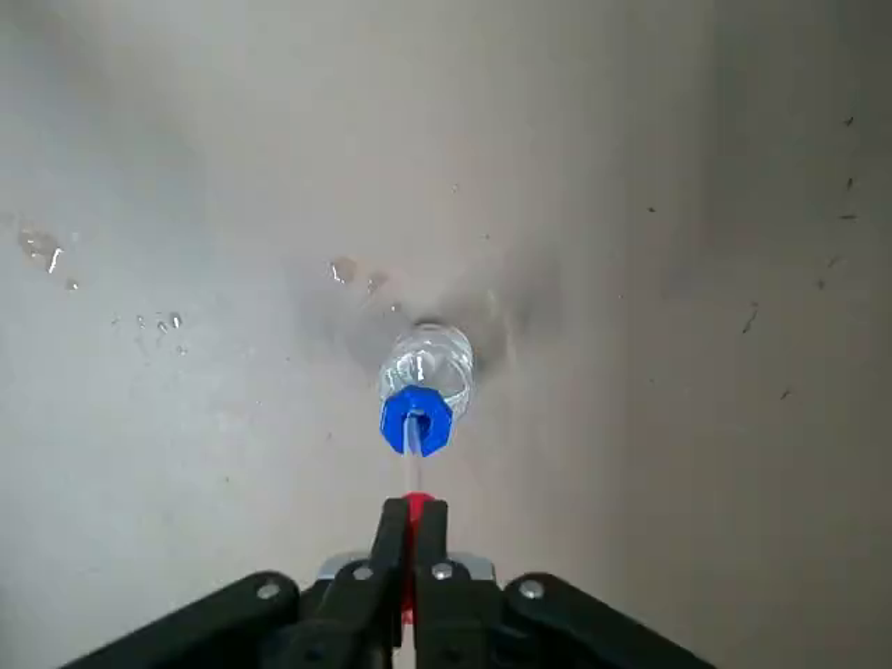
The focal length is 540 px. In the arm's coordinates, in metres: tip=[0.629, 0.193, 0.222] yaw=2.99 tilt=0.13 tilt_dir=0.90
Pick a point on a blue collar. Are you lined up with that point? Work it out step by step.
Blue collar: pixel (414, 417)
Spot straight below the gripper: (447, 387)
Offset right in the image ≈ -0.015 m
Offset up in the image ≈ -0.008 m
Image right, in the arm's axes = (cos(yaw), sin(yaw)) = (cos(2.99), sin(2.99)) = (-0.989, 0.151)
Image up, in the arm's axes = (-sin(yaw), cos(yaw)) = (-0.151, -0.989)
Move = offset right × image right + offset up × image up = -0.015 × (-0.989, 0.151) + (-0.008) × (-0.151, -0.989) = (0.016, 0.006) m
Target = tip + move = (0.629, 0.193) + (0.016, 0.006) = (0.645, 0.199) m
Distance to move = √(0.016² + 0.006²) = 0.017 m
Lined up (within 0.02 m)? 0.017 < 0.02, so yes
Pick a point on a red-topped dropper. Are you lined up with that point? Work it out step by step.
Red-topped dropper: pixel (414, 516)
Spot straight below the gripper: (447, 387)
Offset right in the image ≈ 0.001 m
Offset up in the image ≈ 0.012 m (as if seen from straight overhead; perspective puts the point's pixel below the landing spot)
Image right, in the arm's axes = (cos(yaw), sin(yaw)) = (cos(2.99), sin(2.99)) = (-0.989, 0.151)
Image up, in the arm's axes = (-sin(yaw), cos(yaw)) = (-0.151, -0.989)
Move = offset right × image right + offset up × image up = 0.001 × (-0.989, 0.151) + 0.012 × (-0.151, -0.989) = (-0.003, -0.012) m
Target = tip + move = (0.629, 0.193) + (-0.003, -0.012) = (0.626, 0.181) m
Distance to move = √((-0.003)² + (-0.012)²) = 0.012 m
Lined up (within 0.02 m)? 0.012 < 0.02, so yes
